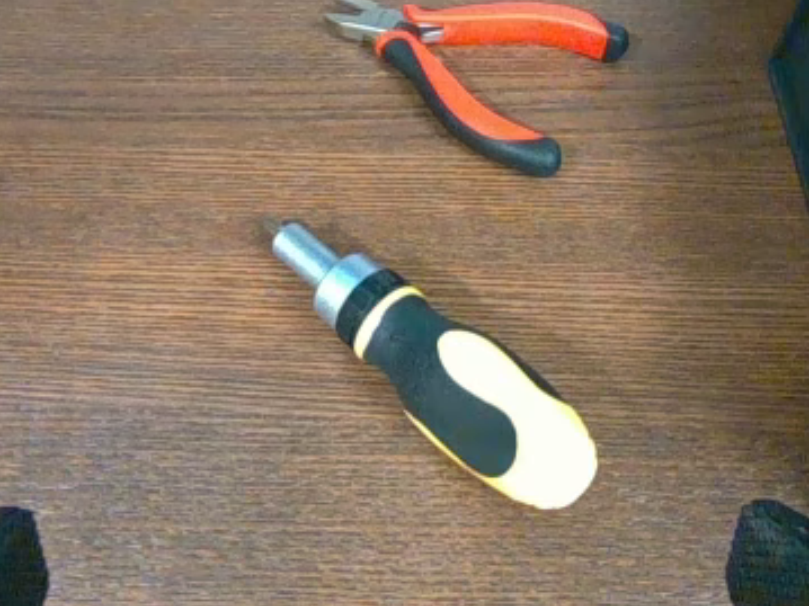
The fingertips would draw level with the yellow-and-black screwdriver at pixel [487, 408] after a forward move of 0.07 m.
To reach the yellow-and-black screwdriver, the hand has to go right.
